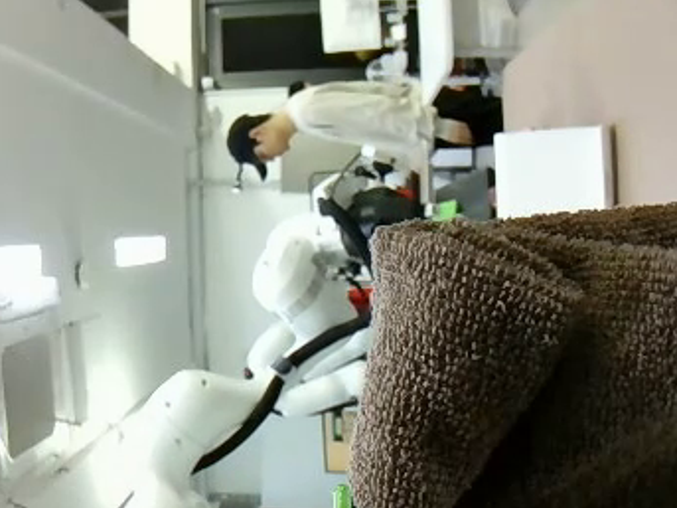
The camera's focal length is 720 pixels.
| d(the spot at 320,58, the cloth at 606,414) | 5.97 m |
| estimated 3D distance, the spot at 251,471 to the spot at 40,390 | 3.05 m |
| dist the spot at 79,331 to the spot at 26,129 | 1.06 m |
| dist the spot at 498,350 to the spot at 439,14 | 1.85 m |
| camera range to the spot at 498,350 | 0.11 m |
